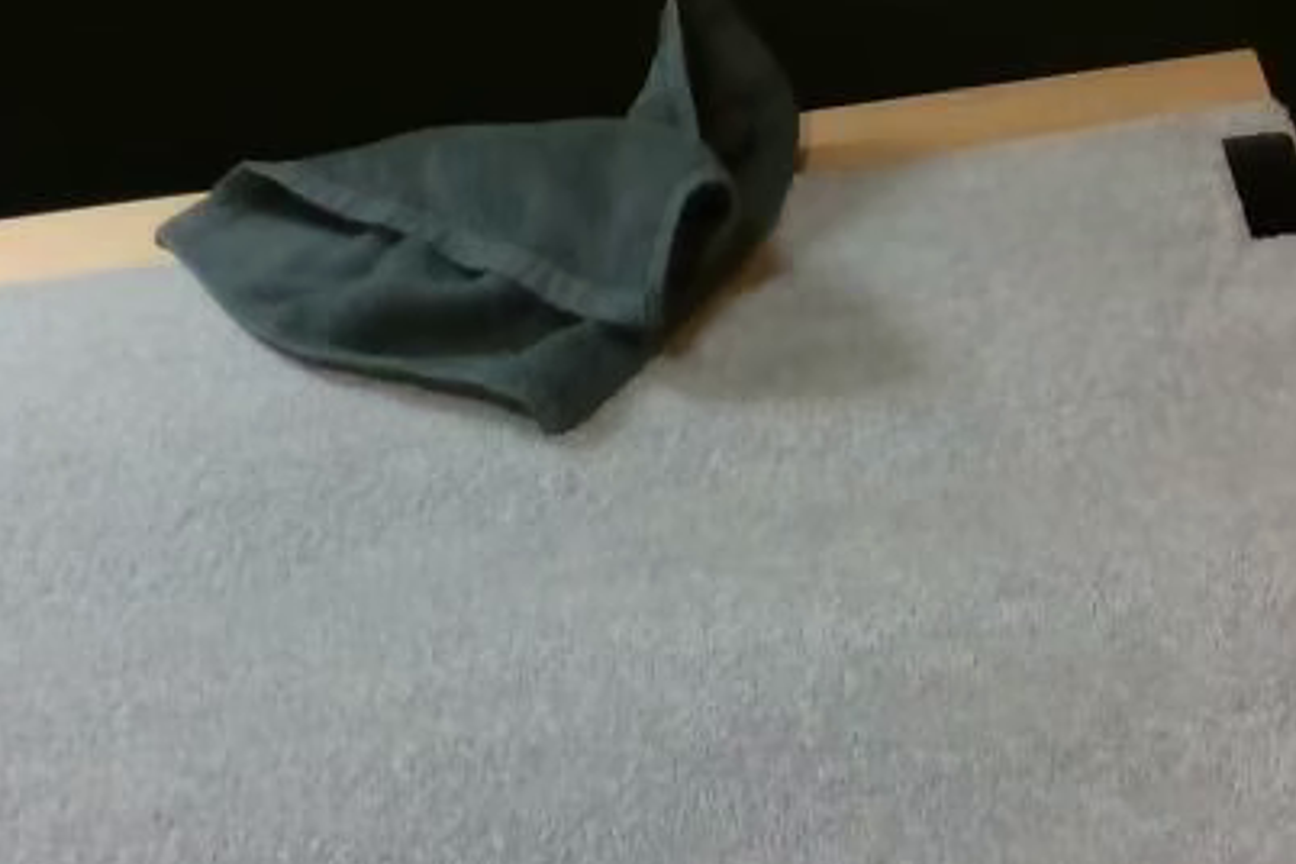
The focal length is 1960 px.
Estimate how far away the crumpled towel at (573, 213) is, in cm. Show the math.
Real size ≈ 21.6 cm
Edge pixels: (283, 356), (795, 104)
Size in the image = √((795 - 283)² + (356 - 104)²) = 571 px
Depth = focal length × real size / size in the image = 1960 × 21.6 / 571 = 74.1 cm
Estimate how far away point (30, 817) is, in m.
0.575
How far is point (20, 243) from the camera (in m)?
0.823
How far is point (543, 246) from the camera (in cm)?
69.0
